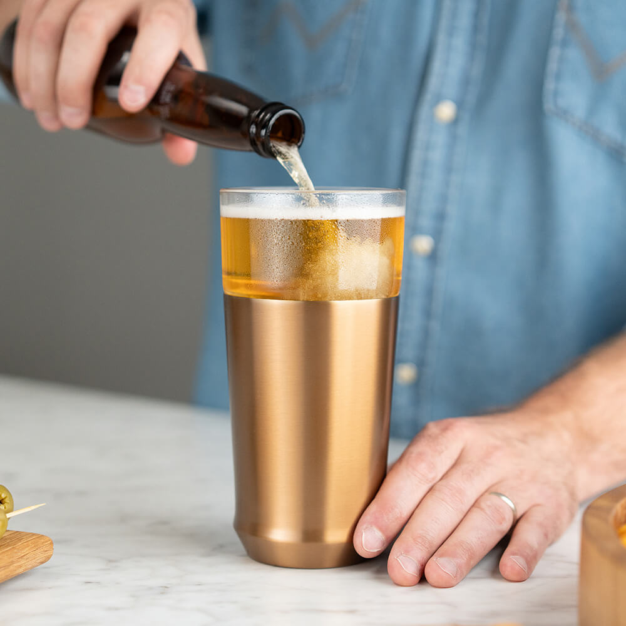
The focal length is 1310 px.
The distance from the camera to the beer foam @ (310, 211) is 595mm.
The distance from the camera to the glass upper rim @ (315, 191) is 595mm.
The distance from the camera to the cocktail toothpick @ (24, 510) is 625mm.
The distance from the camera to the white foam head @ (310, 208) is 595mm.
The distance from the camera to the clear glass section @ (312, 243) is 595mm.
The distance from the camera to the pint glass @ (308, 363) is 606mm.
